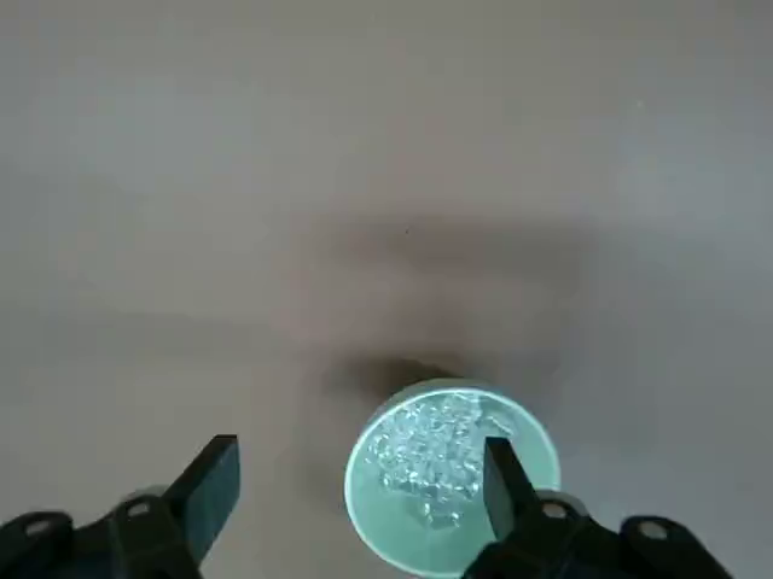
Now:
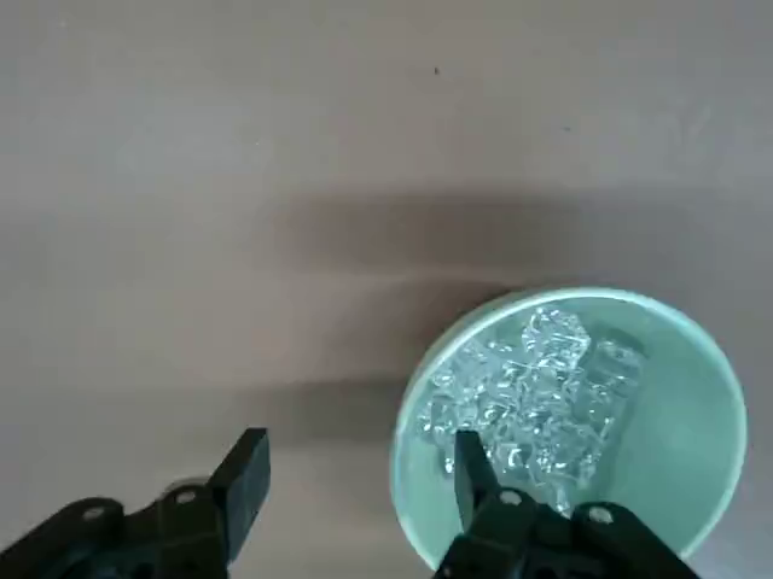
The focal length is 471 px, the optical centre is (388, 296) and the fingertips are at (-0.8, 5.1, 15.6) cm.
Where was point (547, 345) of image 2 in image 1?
[456, 411]
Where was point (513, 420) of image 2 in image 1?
[430, 455]
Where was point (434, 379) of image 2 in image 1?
[382, 424]
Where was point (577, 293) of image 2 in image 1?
[480, 392]
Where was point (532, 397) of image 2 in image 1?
[444, 446]
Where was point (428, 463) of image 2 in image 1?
[371, 479]
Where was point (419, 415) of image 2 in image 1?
[369, 446]
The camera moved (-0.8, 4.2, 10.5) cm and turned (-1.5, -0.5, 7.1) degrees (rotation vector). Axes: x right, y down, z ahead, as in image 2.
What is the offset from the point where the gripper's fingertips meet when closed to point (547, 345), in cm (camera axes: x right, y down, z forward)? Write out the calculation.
In image 1: (456, 411)
Lens distortion: small
Corrected for the turn = (456, 411) rotated by (1.5, 0.5, -7.1) degrees = (473, 389)
Shift in x = 473 − 547 = -74 px
Pixels from centre = 473 − 388 = 85 px
Depth = (focal length × move right − pixels from centre × move ahead) / shift = (471 × (-0.8) − 85 × 10.5) / (-74) = (-376.8 − 892.5) / (-74) = -1269.3 / (-74) = 17.2 cm
Right of the camera = (x − centre x) × depth / focal length = (547 − 388) × 17.2 / 471 = 5.8 cm
Down from the camera = (y − centre y) × depth / focal length = (345 − 296) × 17.2 / 471 = 1.8 cm
From the fingertips = (right, down, depth) − fingertips = (5.8, 1.8, 17.2) − (-0.8, 5.1, 15.6) = (6.6, -3.3, 1.6) cm
Between the fingers? no
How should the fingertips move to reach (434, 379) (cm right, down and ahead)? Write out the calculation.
In image 1: (382, 424)
Lens distortion: small, but the point shifts too little to triangulate reliably
Estimated depth ≈ 18.0 cm
Right of the camera = (x − centre x) × depth / focal length = (434 − 388) × 18.0 / 471 = 1.8 cm
Down from the camera = (y − centre y) × depth / focal length = (379 − 296) × 18.0 / 471 = 3.2 cm
From the fingertips = (right, down, depth) − fingertips = (1.8, 3.2, 18.0) − (-0.8, 5.1, 15.6) = (2.6, -1.9, 2.4) cm
Between the fingers? no
